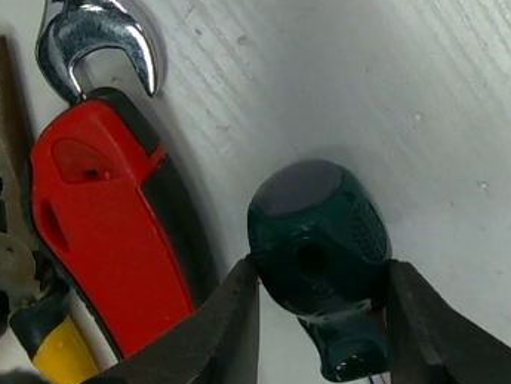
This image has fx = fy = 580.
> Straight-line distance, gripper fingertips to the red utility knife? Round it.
approximately 5 cm
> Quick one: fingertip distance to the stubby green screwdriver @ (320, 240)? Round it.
approximately 2 cm
